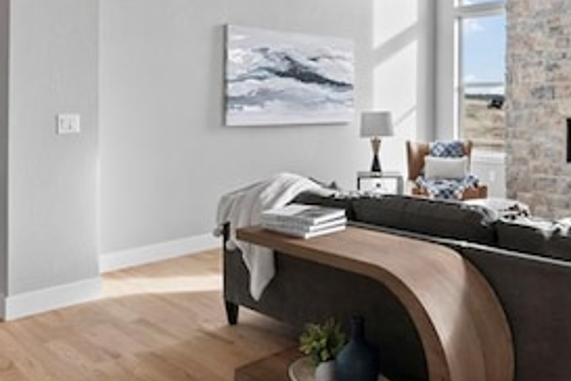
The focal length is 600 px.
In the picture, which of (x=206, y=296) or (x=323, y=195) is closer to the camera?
(x=323, y=195)

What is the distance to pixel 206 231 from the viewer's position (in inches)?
204

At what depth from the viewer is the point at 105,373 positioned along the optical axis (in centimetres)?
302

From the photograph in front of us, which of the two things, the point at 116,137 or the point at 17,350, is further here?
the point at 116,137

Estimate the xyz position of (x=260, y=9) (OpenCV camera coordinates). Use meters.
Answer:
(-0.20, -1.57, 5.18)

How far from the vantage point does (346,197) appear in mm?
2819

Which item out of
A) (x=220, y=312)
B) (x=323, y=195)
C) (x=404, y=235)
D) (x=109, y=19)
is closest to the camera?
(x=404, y=235)

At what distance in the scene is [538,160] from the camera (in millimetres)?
5457

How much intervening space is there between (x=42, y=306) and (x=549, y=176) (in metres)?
4.12

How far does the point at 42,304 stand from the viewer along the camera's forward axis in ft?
13.1

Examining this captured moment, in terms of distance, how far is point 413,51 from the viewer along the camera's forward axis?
253 inches

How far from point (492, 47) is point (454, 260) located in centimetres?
486

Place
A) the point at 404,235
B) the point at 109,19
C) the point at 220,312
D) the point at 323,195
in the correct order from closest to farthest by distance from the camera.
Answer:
the point at 404,235
the point at 323,195
the point at 220,312
the point at 109,19

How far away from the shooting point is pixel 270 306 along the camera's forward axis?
10.3 ft

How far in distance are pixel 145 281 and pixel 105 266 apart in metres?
0.44

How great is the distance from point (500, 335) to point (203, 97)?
3565mm

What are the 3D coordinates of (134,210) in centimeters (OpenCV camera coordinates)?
(-103, 11, 484)

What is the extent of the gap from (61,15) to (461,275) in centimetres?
300

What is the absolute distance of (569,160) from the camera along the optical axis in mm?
5180

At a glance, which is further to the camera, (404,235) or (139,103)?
(139,103)

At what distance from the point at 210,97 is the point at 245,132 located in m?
0.44

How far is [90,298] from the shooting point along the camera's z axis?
415 centimetres

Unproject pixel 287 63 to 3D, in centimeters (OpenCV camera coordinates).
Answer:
(4, -114, 538)
